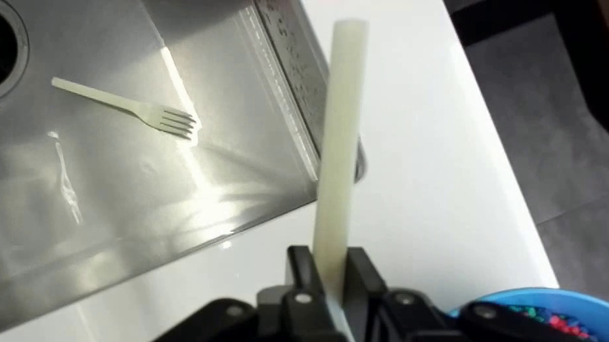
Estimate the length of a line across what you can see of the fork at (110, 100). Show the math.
Real span ≈ 15.3 cm
Edge pixels: (51, 80), (194, 128)
Span in pixels = √((194 − 51)² + (128 − 80)²) = 151 px
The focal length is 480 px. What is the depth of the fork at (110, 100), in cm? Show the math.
Depth = focal length × real span ÷ span in pixels = 480 × 15.3 ÷ 151 = 48.6 cm
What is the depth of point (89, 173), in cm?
49.2
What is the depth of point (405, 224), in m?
0.318
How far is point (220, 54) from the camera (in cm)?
48.2
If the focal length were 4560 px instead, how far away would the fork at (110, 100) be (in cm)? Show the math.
Depth = focal length × real span ÷ span in pixels = 4560 × 15.3 ÷ 151 = 462.0 cm
